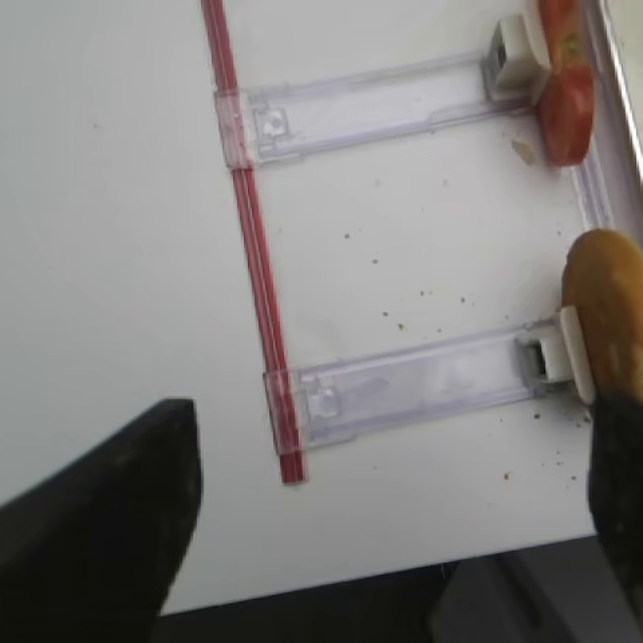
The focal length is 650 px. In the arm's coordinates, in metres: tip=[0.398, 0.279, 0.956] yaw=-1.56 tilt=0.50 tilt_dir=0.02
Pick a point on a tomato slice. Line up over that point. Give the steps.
Tomato slice: at (567, 107)
Going straight down, the gripper lands at: (392, 399)
Gap right in the image: about 0.074 m
Gap up in the image: about 0.122 m
Image right, in the arm's axes = (cos(yaw), sin(yaw)) = (cos(-1.56), sin(-1.56)) = (0.011, -1.000)
Image up, in the arm's axes = (-sin(yaw), cos(yaw)) = (1.000, 0.011)
Move = gap right * image right + gap up * image up = 0.074 * (0.011, -1.000) + 0.122 * (1.000, 0.011) = (0.123, -0.073) m
Target = tip + move = (0.398, 0.279) + (0.123, -0.073) = (0.521, 0.206) m
Length of the move = sqrt(0.123^2 + (-0.073)^2) = 0.143 m
Lined up to begin with (within 0.02 m)? 0.143 >= 0.02, so no
